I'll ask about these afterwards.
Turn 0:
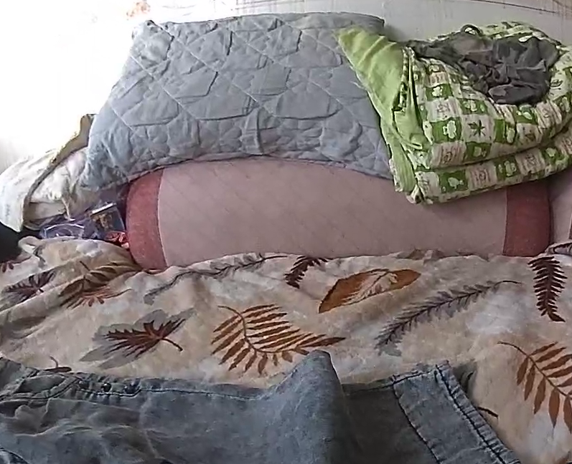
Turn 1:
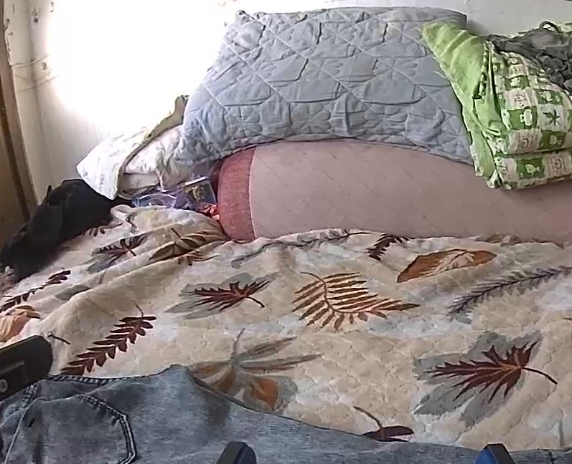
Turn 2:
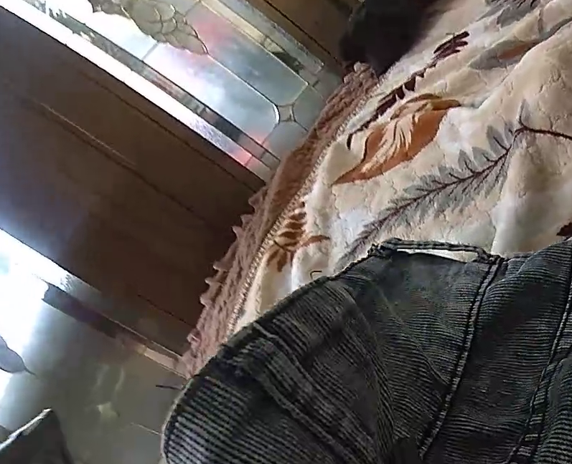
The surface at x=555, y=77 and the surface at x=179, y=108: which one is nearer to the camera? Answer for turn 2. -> the surface at x=555, y=77
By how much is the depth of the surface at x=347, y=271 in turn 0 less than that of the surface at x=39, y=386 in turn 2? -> 7.7 inches
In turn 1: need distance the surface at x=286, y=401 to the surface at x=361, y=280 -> 9.9 inches
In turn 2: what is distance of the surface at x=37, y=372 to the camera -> 34.7 inches
